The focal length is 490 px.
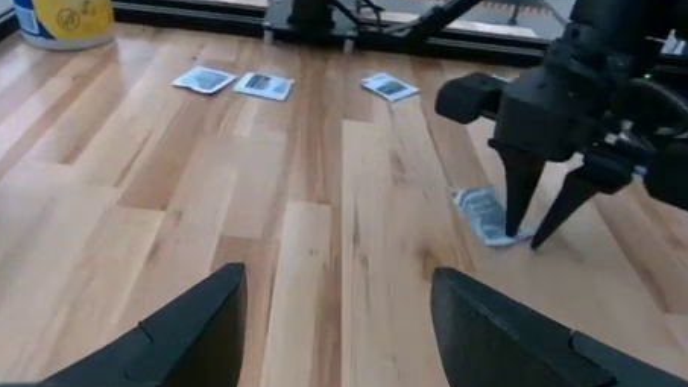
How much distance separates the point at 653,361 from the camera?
1.034ft

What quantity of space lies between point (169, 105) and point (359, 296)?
11.71 inches

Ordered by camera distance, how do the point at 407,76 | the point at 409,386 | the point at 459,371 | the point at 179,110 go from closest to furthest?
the point at 459,371
the point at 409,386
the point at 179,110
the point at 407,76

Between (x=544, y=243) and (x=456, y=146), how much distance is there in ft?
0.468

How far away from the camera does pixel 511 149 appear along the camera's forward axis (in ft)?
1.158

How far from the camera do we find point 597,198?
0.458 m

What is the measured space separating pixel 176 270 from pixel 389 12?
1.847 ft

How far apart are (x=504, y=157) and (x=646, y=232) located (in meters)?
0.162

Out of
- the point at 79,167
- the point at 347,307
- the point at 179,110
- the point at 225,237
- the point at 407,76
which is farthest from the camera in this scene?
the point at 407,76

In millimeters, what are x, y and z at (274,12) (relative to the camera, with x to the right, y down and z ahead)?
(-97, -248, 679)

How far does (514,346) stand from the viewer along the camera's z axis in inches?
2.98

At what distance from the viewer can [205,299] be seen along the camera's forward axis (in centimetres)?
8.4

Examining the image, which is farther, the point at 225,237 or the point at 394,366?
the point at 225,237

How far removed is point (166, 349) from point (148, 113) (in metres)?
0.451

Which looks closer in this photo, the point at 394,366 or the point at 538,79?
the point at 394,366

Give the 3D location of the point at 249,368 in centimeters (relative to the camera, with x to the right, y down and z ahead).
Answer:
(-5.3, 9.7, 26.8)

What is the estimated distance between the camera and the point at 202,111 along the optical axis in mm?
489

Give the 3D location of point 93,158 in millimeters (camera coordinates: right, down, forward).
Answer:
(-212, -30, 400)

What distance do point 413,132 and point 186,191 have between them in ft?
0.793

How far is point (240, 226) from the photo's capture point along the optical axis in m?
0.360

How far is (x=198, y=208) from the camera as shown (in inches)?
14.52

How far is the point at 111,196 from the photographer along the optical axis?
365mm

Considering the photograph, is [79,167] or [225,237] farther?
[79,167]
